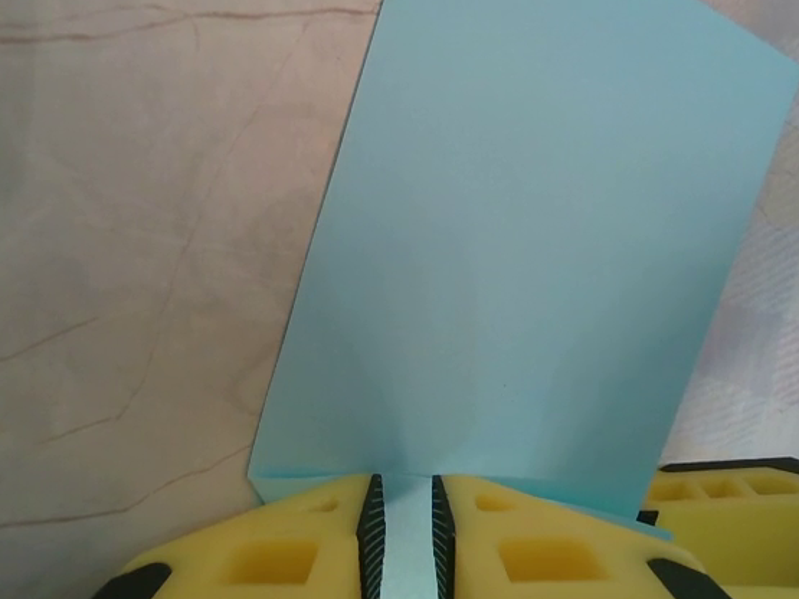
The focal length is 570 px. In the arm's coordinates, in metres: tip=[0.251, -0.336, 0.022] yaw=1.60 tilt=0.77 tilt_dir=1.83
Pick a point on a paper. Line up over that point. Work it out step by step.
Paper: pixel (563, 128)
Where the gripper would land: (389, 491)
Offset right in the image ≈ 0.038 m
Offset up in the image ≈ 0.059 m
Image right, in the arm's axes = (cos(yaw), sin(yaw)) = (cos(1.60), sin(1.60)) = (-0.029, 1.000)
Image up, in the arm's axes = (-sin(yaw), cos(yaw)) = (-1.000, -0.029)
Move = offset right * image right + offset up * image up = 0.038 * (-0.029, 1.000) + 0.059 * (-1.000, -0.029) = (-0.060, 0.036) m
Goal = tip + move = (0.251, -0.336) + (-0.060, 0.036) = (0.191, -0.300) m
Distance to move = sqrt((-0.060)^2 + 0.036^2) = 0.070 m
Lined up before the move (within 0.02 m)? 0.070 >= 0.02, so no
